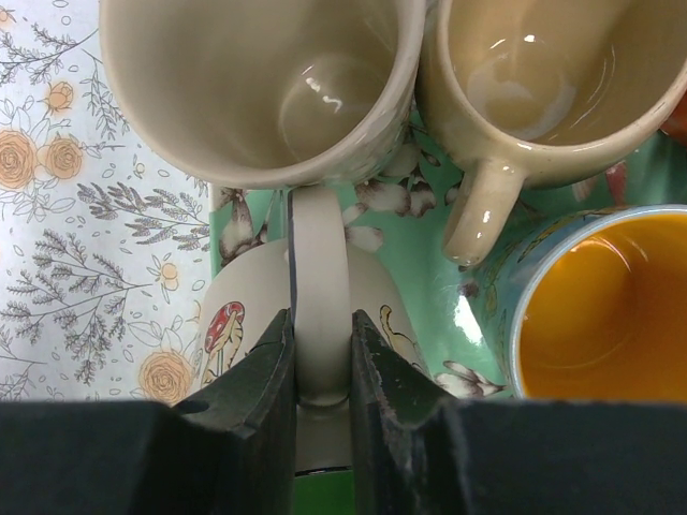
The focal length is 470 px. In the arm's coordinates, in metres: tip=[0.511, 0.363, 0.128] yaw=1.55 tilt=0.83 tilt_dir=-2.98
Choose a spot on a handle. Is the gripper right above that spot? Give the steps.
Handle: pixel (492, 182)
Spot straight below the gripper: (368, 282)
Offset right in the picture ≈ 0.056 m
Offset up in the picture ≈ 0.046 m
Picture right, in the arm's axes = (cos(yaw), sin(yaw)) = (cos(1.55), sin(1.55)) = (0.021, 1.000)
Picture up, in the arm's axes = (-sin(yaw), cos(yaw)) = (-1.000, 0.021)
Move = offset right × picture right + offset up × picture up = 0.056 × (0.021, 1.000) + 0.046 × (-1.000, 0.021) = (-0.045, 0.057) m
Target = tip + move = (0.511, 0.363) + (-0.045, 0.057) = (0.466, 0.420) m
Distance to move = √((-0.045)² + 0.057²) = 0.073 m
Lined up (within 0.02 m)? 0.073 ≥ 0.02, so no
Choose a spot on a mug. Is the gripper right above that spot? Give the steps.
Mug: pixel (555, 77)
Spot straight below the gripper: (368, 282)
Offset right in the picture ≈ 0.096 m
Offset up in the picture ≈ 0.106 m
Picture right, in the arm's axes = (cos(yaw), sin(yaw)) = (cos(1.55), sin(1.55)) = (0.021, 1.000)
Picture up, in the arm's axes = (-sin(yaw), cos(yaw)) = (-1.000, 0.021)
Move = offset right × picture right + offset up × picture up = 0.096 × (0.021, 1.000) + 0.106 × (-1.000, 0.021) = (-0.104, 0.098) m
Target = tip + move = (0.511, 0.363) + (-0.104, 0.098) = (0.407, 0.461) m
Distance to move = √((-0.104)² + 0.098²) = 0.143 m
Lined up (within 0.02 m)? 0.143 ≥ 0.02, so no
